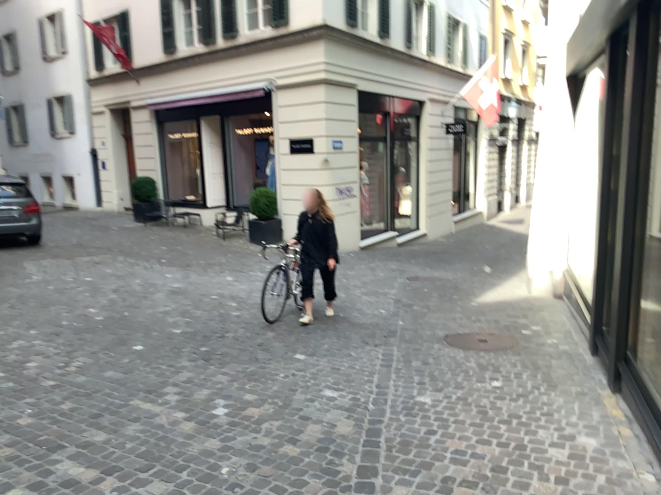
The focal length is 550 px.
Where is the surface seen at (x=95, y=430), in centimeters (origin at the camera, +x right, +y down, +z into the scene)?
(-139, 111, 331)

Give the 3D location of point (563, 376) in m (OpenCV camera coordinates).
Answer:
(1.83, 0.99, 4.20)

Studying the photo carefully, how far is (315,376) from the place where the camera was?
443cm

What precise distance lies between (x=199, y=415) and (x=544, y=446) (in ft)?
7.00

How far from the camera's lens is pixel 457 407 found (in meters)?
3.72

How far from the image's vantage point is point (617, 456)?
2943 millimetres

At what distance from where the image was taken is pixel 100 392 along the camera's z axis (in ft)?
13.0

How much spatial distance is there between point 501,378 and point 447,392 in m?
0.50

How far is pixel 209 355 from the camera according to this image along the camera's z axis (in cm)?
489

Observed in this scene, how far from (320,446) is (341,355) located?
1.82 m

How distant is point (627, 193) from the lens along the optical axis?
3686 millimetres

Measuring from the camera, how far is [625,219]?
3732mm

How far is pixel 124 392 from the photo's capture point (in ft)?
13.0

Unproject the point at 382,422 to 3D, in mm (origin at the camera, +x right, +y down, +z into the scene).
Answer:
(369, 1131, 3525)

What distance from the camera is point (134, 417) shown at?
3.52 meters
